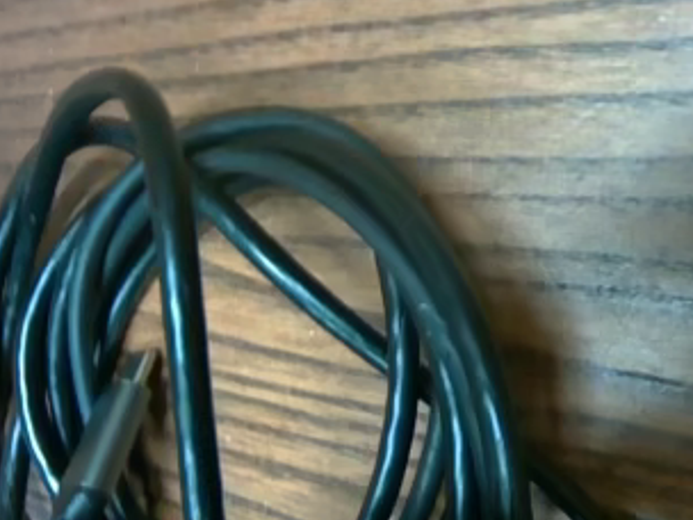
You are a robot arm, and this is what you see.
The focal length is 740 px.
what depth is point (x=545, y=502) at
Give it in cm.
Looks like 11.2 cm.
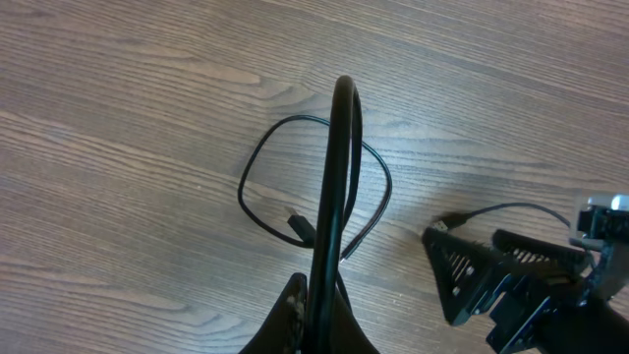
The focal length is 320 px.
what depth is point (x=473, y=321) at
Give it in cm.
Looks like 38.8 cm.
